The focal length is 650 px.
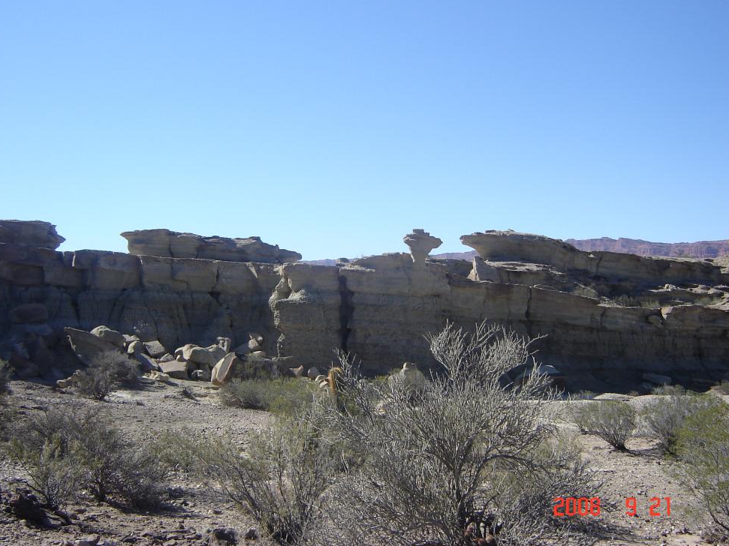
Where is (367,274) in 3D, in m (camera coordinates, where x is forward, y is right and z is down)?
(25.14, 0.12, 0.07)

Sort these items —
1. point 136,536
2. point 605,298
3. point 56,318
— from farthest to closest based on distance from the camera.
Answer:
point 605,298 → point 56,318 → point 136,536

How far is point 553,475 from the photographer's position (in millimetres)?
6412

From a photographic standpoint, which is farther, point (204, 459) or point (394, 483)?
point (204, 459)

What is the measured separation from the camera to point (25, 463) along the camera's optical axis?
7.96m

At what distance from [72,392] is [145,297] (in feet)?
29.8

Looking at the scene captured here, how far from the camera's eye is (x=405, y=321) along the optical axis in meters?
24.8

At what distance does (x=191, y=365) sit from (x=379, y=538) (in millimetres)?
18611

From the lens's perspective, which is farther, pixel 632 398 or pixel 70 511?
pixel 632 398

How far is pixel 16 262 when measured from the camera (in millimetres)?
26101

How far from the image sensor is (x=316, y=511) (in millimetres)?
7060

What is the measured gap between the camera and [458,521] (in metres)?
5.89

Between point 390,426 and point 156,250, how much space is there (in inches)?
1028

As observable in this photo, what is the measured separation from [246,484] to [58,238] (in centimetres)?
2523

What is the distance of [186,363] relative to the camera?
2305cm

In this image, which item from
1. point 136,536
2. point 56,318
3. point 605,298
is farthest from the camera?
point 605,298

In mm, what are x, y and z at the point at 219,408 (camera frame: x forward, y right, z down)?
(17834, -3968, 3713)

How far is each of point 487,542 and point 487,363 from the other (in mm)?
1705

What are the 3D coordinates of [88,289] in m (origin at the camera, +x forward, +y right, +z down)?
(26.70, -11.30, 0.66)

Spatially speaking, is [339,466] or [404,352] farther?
[404,352]

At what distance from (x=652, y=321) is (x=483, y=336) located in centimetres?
2333

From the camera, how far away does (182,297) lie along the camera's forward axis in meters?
27.2

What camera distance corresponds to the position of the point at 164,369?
74.9 ft
